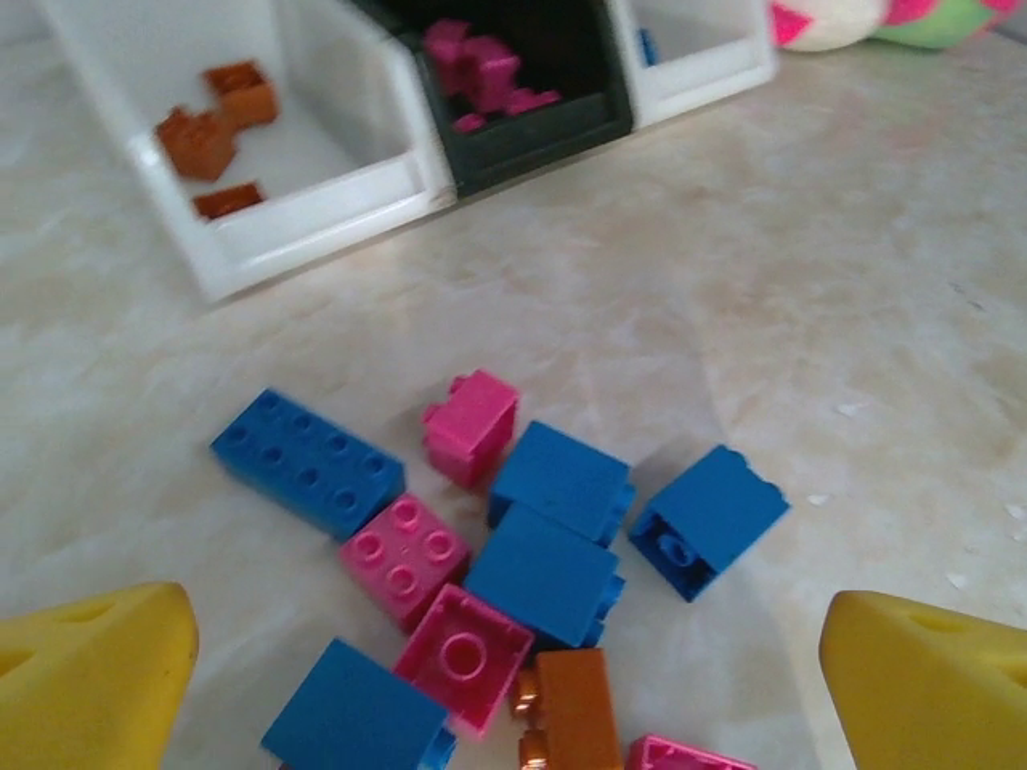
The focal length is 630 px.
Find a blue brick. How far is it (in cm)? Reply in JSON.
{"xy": [355, 717], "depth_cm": 16.5}
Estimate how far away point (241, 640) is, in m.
0.20
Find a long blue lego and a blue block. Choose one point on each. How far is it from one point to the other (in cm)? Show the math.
Long blue lego: at (539, 573), depth ~ 19.2 cm
Blue block: at (308, 464), depth ~ 21.8 cm
Gap across the image ~ 8.4 cm
Depth gap = 21.8 - 19.2 = 2.6 cm
Distance = sqrt(gap across the image**2 + depth gap**2) = sqrt(8.4**2 + 2.6**2) = 8.8 cm
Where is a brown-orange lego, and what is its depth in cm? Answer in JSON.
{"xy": [562, 697], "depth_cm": 17.2}
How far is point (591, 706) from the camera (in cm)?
17.1
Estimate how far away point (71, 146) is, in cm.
34.7
